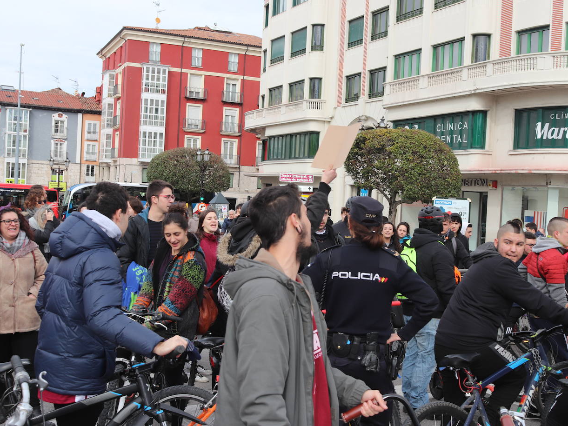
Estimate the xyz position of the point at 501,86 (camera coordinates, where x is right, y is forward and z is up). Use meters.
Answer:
(8.67, 24.00, 5.06)

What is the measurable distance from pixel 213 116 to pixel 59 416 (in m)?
58.8

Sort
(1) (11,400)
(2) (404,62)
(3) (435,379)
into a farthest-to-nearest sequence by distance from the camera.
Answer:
(2) (404,62)
(3) (435,379)
(1) (11,400)

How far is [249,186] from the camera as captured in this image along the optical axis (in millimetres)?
61918

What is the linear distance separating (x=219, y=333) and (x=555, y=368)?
292cm

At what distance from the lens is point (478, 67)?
2508cm

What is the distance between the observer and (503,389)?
4615 mm

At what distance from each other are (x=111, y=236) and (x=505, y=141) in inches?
955

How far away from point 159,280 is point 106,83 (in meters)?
63.4

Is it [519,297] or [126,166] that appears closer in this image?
[519,297]

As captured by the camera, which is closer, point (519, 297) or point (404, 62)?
point (519, 297)

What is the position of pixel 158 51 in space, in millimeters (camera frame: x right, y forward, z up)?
(-12380, 59272, 15943)

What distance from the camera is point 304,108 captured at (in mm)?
36070

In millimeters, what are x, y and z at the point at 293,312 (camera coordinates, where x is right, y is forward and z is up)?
(35, 2270, -377)

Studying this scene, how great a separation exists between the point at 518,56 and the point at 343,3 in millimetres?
13667

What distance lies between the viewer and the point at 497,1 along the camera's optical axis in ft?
82.9

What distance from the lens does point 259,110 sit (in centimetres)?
4112

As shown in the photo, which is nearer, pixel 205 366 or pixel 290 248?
pixel 290 248

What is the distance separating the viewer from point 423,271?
6122 mm

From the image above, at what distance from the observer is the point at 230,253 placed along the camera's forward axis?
4.93 m

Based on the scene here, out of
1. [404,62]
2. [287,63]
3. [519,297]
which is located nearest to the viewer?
[519,297]

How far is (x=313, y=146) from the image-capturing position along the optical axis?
118 feet

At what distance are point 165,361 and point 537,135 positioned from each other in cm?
2318
